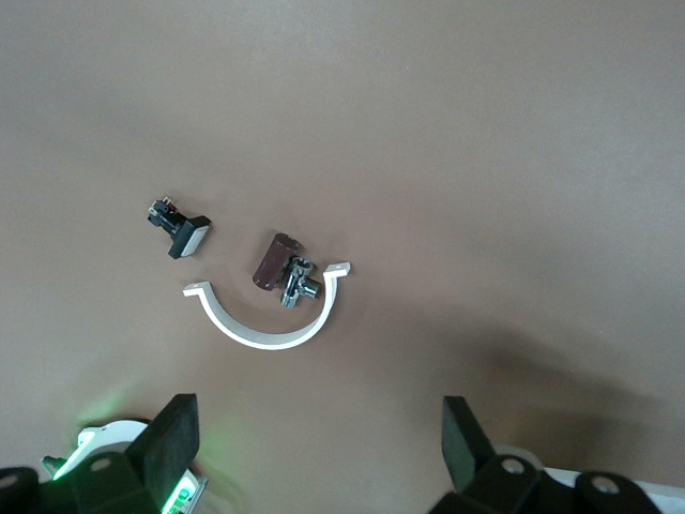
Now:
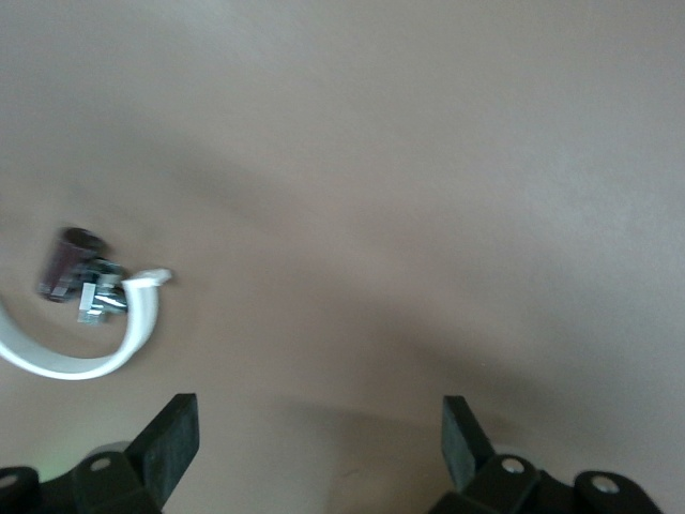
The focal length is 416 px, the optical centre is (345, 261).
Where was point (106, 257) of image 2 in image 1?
[301, 255]
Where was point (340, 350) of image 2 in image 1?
[482, 323]
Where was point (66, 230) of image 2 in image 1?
[275, 235]
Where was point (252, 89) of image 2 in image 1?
[425, 124]
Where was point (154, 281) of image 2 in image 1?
[343, 272]
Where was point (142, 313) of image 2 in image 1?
[331, 297]
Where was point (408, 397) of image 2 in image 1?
[535, 361]
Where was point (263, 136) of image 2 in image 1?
[432, 159]
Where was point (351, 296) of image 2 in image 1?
[493, 279]
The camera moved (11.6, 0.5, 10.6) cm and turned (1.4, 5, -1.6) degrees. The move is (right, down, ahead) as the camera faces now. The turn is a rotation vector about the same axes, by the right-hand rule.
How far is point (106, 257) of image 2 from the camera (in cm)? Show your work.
Match in image 1: (301, 255)
Lens distortion: small
Corrected for the turn = (301, 255) rotated by (-1.4, -5, 1.6) degrees = (264, 263)
Disparity in x = 264 - 106 = 158 px
Pixels from centre = 264 - 345 = -81 px
Depth = (focal length * move right - pixels from centre * move ahead) / disparity = (416 * 11.6 - (-81) * 10.6) / 158 = (4825.6 - (-858.6)) / 158 = 5684.2 / 158 = 36.0 cm
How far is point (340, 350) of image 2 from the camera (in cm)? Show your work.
Match in image 1: (482, 323)
Lens distortion: small
Corrected for the turn = (482, 323) rotated by (-1.4, -5, 1.6) degrees = (441, 335)
Disparity in x = 441 - 340 = 101 px
Pixels from centre = 441 - 345 = 96 px
Depth = (focal length * move right - pixels from centre * move ahead) / disparity = (416 * 11.6 - 96 * 10.6) / 101 = (4825.6 - 1017.6) / 101 = 3808 / 101 = 37.7 cm
